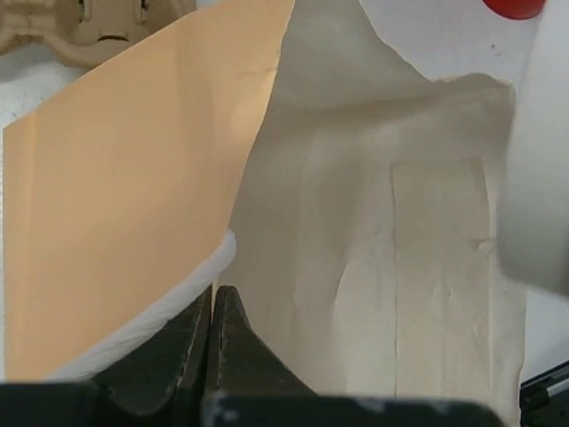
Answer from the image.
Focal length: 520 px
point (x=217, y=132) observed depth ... 15.1 centimetres.
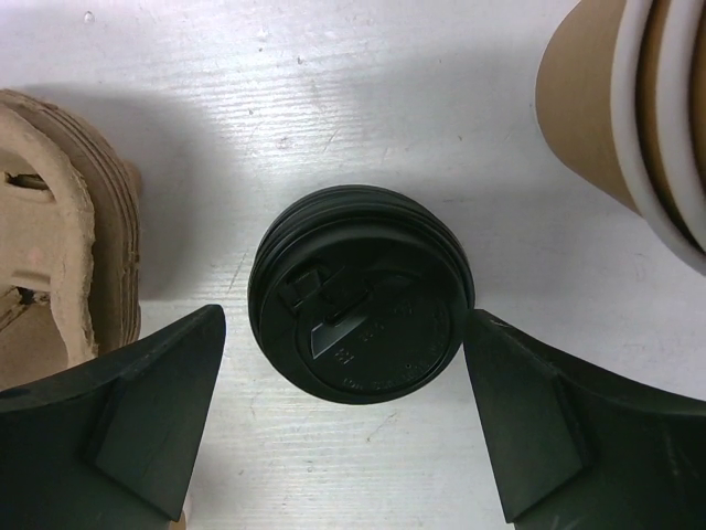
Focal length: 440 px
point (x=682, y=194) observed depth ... 6.7 centimetres.
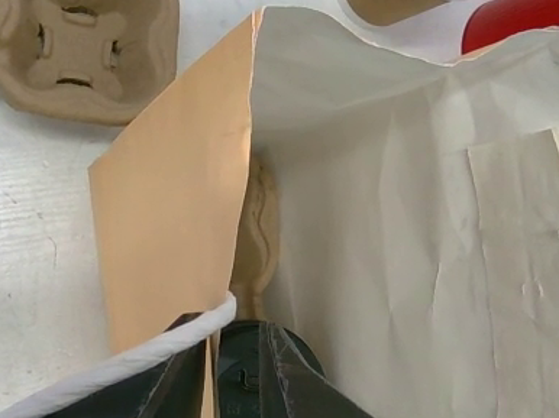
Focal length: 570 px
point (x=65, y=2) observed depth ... 35.2 centimetres.
